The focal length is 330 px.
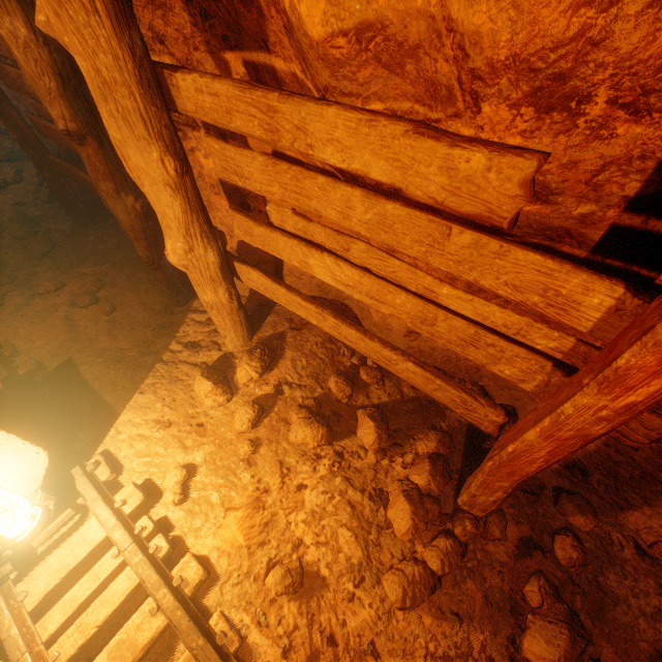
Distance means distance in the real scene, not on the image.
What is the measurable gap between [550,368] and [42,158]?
612 cm

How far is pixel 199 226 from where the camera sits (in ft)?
7.98

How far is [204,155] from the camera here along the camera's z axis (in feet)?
9.71

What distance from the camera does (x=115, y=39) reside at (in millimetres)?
1580

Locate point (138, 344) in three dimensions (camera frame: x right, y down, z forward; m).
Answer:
(-2.16, 0.16, 3.71)

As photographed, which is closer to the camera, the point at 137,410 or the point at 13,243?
the point at 137,410

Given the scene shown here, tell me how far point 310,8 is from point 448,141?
83cm

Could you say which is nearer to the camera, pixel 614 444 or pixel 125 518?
pixel 614 444

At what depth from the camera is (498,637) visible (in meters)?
2.03

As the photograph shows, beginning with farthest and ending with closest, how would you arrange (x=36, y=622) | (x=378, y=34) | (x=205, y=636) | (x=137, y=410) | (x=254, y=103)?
(x=137, y=410) → (x=36, y=622) → (x=205, y=636) → (x=254, y=103) → (x=378, y=34)

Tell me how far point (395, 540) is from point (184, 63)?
3.57m

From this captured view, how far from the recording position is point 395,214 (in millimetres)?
1454

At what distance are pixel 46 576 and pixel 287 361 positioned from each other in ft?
7.59

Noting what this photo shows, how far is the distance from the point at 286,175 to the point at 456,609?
2798 mm

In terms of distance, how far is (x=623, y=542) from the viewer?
2254mm

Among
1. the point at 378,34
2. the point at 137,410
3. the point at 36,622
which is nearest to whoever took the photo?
the point at 378,34

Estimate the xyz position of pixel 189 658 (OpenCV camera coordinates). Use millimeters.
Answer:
(-858, 1990, 2012)

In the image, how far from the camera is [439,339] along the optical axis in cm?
181

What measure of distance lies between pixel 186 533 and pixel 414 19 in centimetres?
334

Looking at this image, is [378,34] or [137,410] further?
[137,410]

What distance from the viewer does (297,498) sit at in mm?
2586

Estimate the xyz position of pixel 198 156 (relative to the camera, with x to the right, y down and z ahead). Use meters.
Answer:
(-1.20, -1.57, 2.99)

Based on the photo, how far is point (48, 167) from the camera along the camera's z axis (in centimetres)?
447
